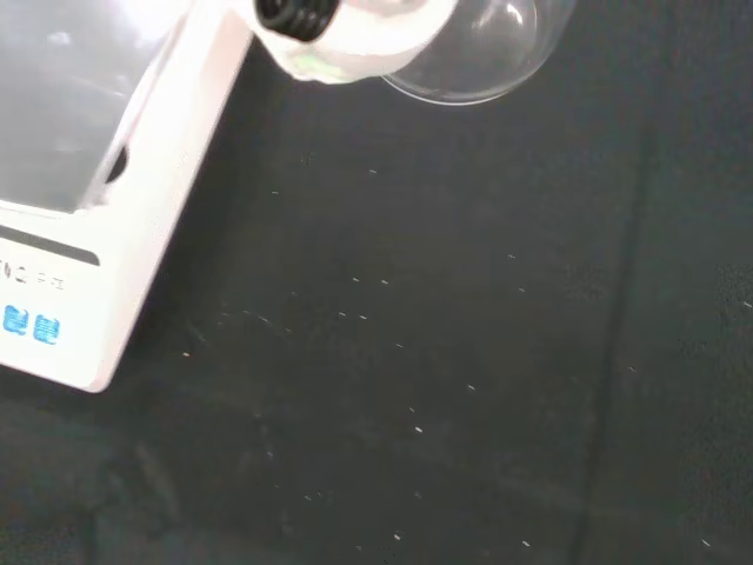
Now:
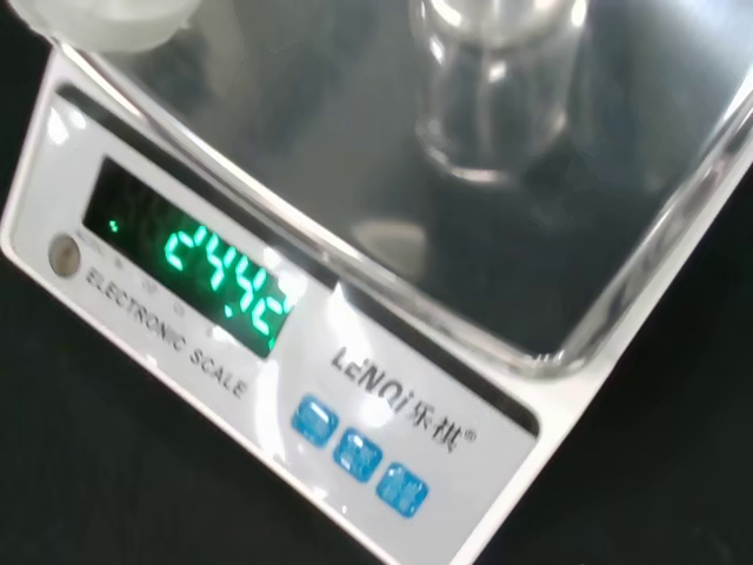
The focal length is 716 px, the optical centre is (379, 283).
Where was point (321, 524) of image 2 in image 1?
[17, 382]
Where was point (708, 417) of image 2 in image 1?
[234, 248]
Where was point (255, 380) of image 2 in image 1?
out of view
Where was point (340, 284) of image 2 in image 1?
out of view
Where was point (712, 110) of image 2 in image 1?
[134, 74]
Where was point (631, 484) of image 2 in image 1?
[200, 297]
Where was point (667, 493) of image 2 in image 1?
[220, 295]
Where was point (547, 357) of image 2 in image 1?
[72, 209]
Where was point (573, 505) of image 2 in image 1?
[170, 320]
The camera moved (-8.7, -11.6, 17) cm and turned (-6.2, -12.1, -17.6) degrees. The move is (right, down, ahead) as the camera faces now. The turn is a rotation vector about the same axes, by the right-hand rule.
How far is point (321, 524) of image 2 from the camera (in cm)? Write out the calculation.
Same point in image 1: (17, 382)
Lens distortion: small
Corrected for the turn = (17, 382) rotated by (6.2, 12.1, 17.6) degrees = (189, 217)
Shift in y = 217 − 524 = -307 px
Pixels from centre = 217 − 283 = -66 px
Depth = (focal length × move down − pixels from centre × move ahead) ÷ shift = (716 × (-11.6) − (-66) × 17) ÷ (-307) = (-8305.6 − (-1122)) ÷ (-307) = -7183.6 ÷ (-307) = 23.4 cm
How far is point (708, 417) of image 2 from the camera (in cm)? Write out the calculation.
Same point in image 1: (234, 248)
Lens distortion: small
Corrected for the turn = (234, 248) rotated by (6.2, 12.1, 17.6) degrees = (413, 153)
Shift in x = 413 − 708 = -295 px
Pixels from centre = 413 − 379 = 34 px
Depth = (focal length × move right − pixels from centre × move ahead) ÷ shift = (716 × (-8.7) − 34 × 17) ÷ (-295) = (-6229.2 − 578) ÷ (-295) = -6807.2 ÷ (-295) = 23.1 cm
